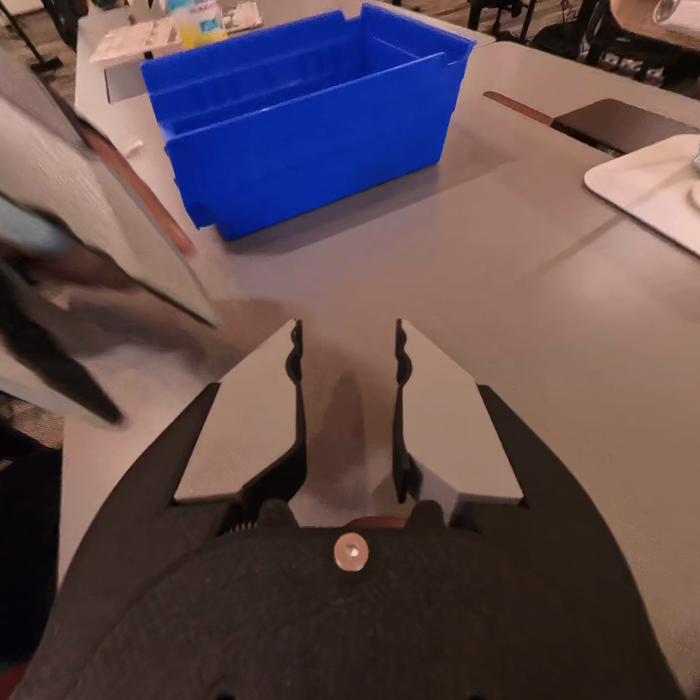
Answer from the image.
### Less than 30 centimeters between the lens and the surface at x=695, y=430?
Yes

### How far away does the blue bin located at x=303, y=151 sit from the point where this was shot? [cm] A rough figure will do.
About 27 centimeters

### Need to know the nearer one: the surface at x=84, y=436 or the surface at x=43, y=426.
The surface at x=84, y=436

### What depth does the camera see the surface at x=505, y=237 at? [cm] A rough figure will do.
About 28 centimeters

